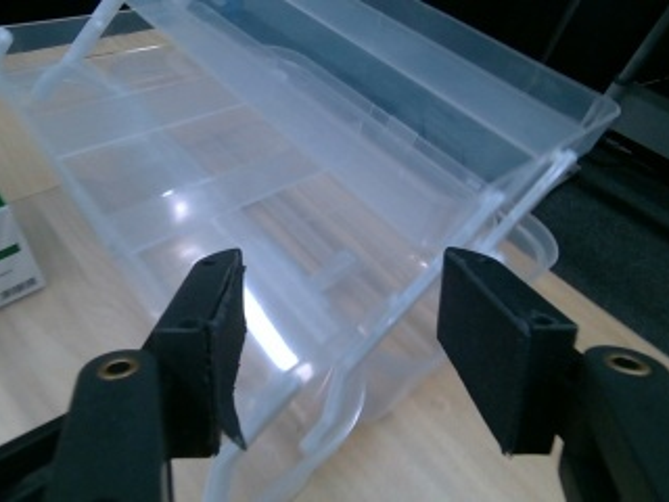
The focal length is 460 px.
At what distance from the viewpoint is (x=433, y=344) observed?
13.12 inches

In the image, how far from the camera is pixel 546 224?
5.110ft

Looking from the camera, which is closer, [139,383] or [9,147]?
[139,383]

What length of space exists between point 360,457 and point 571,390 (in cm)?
22.5

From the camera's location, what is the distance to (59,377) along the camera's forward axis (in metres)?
0.264

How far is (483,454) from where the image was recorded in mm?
286

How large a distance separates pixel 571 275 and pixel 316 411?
4.422ft

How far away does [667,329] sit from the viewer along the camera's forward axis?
1.345 meters

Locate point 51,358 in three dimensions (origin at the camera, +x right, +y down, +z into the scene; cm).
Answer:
(-17.6, 6.7, 27.0)

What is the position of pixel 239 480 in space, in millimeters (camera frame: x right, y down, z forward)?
(-53, 127, 248)

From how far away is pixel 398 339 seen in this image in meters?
0.329

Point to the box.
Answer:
[281,197]

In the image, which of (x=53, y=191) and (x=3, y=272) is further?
(x=53, y=191)

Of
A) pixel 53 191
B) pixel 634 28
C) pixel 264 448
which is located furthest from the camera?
pixel 634 28

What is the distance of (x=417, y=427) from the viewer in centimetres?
29.0

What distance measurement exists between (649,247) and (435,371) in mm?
1593

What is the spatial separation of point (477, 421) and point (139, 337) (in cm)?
22.8

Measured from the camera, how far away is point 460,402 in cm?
30.7
